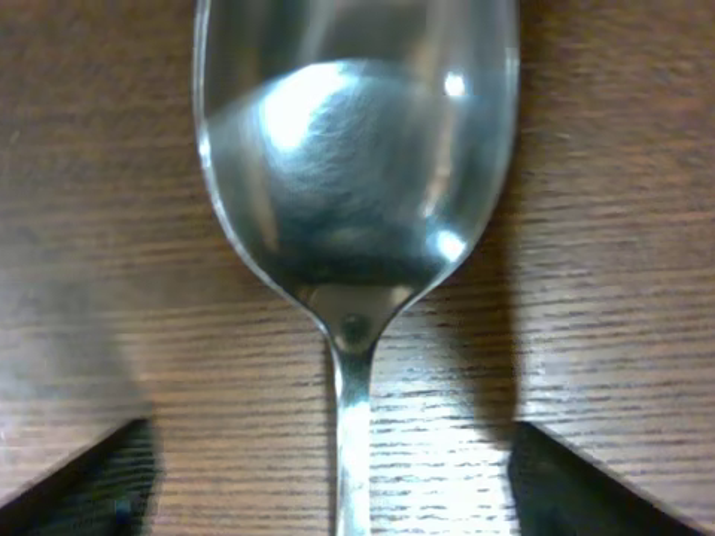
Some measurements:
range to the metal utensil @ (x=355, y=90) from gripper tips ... 2.6 in
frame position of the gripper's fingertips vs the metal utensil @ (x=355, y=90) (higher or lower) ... lower
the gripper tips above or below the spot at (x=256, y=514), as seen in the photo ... above
